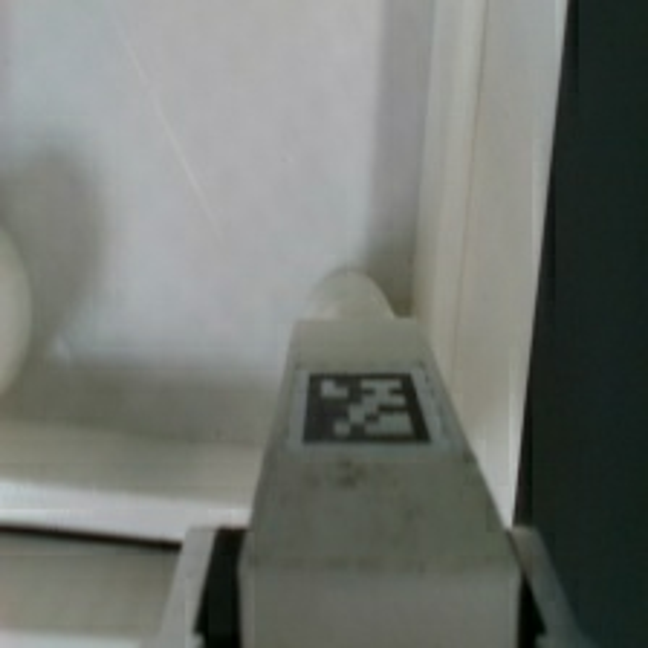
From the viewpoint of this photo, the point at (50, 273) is 141 millimeters away.
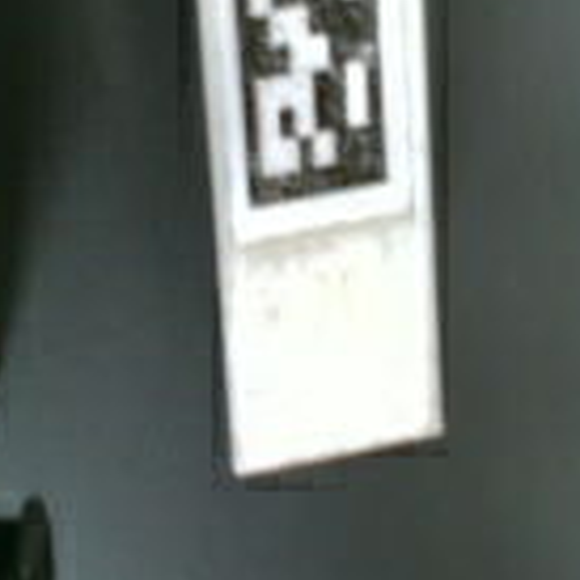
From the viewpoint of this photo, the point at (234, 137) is 92 millimeters away.
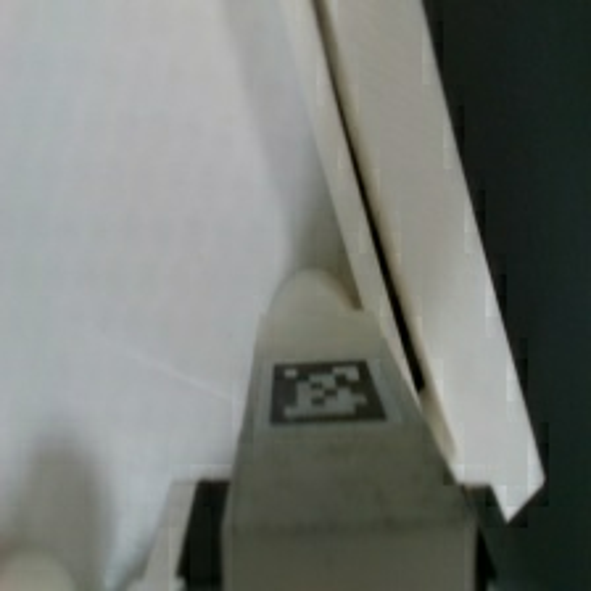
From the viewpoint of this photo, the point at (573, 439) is 149 millimeters away.
